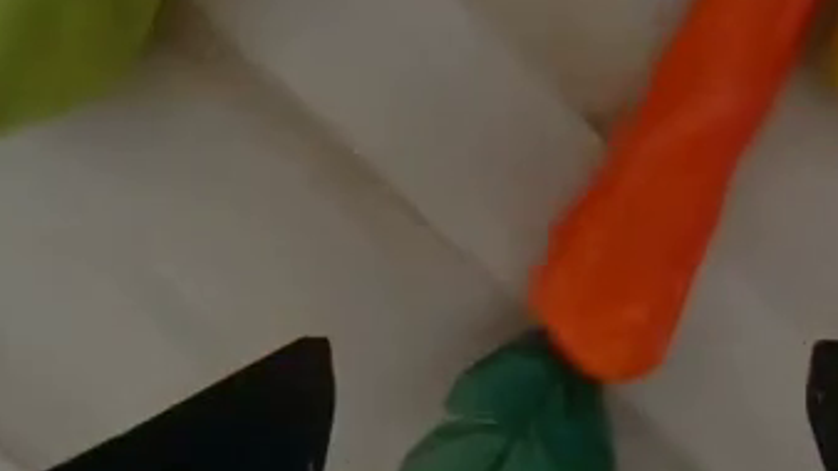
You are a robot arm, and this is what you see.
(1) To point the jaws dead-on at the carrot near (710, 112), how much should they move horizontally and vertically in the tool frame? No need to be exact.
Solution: Right 3 cm, then up 2 cm
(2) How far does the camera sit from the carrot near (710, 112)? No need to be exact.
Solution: 17 cm
